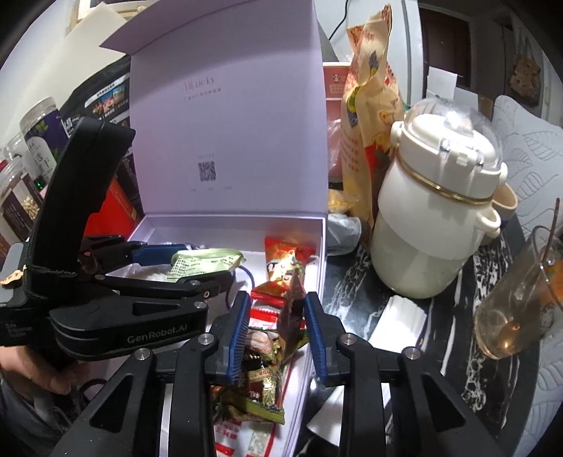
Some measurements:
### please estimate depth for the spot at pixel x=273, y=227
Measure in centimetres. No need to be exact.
20 cm

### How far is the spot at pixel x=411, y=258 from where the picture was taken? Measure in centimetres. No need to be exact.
14 cm

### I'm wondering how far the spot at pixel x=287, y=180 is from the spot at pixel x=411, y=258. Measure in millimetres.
117 mm

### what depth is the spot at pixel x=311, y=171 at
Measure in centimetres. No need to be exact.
17 cm

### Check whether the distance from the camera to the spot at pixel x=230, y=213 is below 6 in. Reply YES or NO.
NO

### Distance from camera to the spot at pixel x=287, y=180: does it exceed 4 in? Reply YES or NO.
YES

